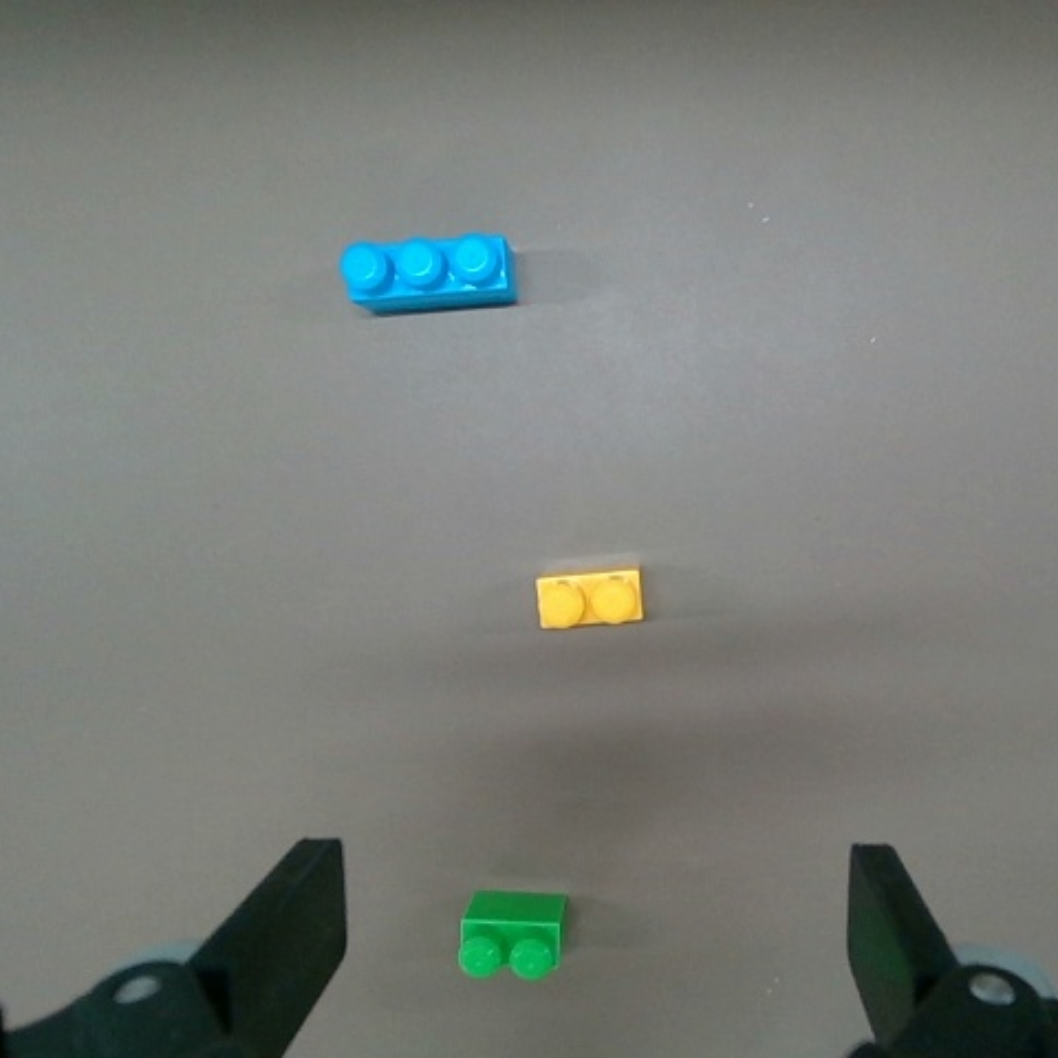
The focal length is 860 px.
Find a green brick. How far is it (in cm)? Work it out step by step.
Location: (514, 935)
Opposite edges: (462, 933), (563, 937)
Span in pixels = √((563 − 462)² + (937 − 933)²) = 101 px
Real span ≈ 6.3 cm
Depth = focal length × real span / span in pixels = 860 × 6.3 / 101 = 53.6 cm
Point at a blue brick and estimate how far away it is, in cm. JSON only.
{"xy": [426, 272], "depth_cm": 48.7}
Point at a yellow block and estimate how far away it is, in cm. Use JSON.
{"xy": [591, 598], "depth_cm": 51.3}
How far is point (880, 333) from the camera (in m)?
0.538
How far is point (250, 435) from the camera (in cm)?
54.2
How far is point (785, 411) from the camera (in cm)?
54.3
